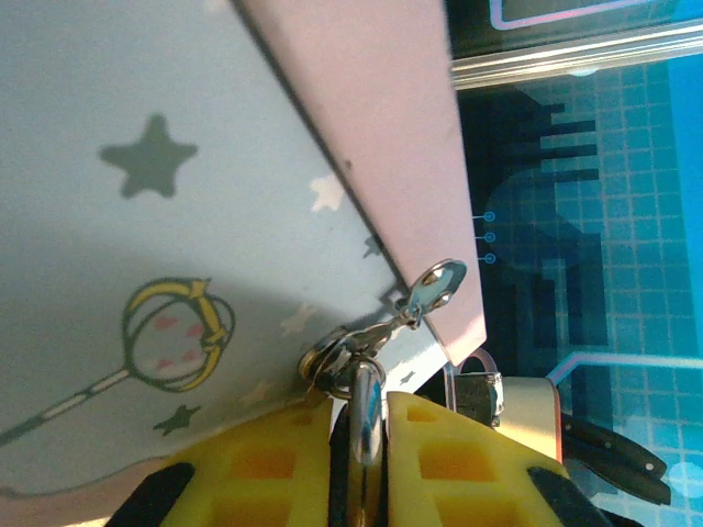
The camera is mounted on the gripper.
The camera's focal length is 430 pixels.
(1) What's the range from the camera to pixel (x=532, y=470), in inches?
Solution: I'd say 2.4 in.
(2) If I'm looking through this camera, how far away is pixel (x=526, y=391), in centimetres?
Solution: Approximately 47.6 cm.
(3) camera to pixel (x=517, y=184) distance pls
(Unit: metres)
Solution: It's 0.720 m away.
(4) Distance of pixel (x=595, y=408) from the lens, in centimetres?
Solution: It's 61.3 cm away.
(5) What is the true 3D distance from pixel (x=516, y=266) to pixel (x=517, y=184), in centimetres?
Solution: Estimated: 14.0 cm.
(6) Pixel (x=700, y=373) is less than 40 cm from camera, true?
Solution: no
